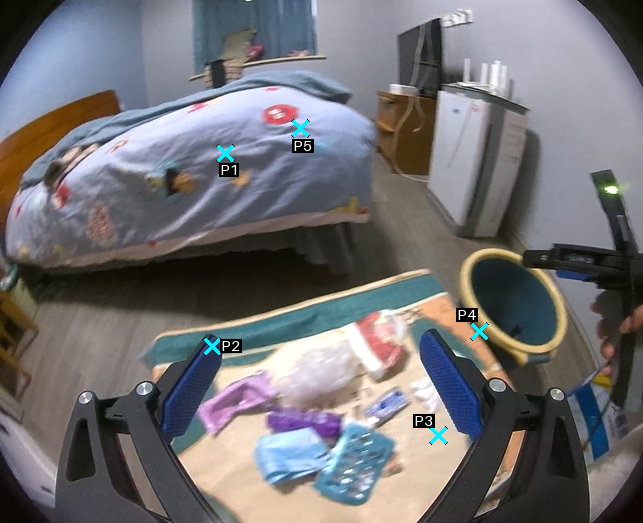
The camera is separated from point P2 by 3.8 inches.
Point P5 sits 17.4 inches from the camera.
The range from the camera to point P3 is 9.3 inches.
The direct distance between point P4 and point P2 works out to 15.5 inches.
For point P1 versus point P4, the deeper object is point P1.
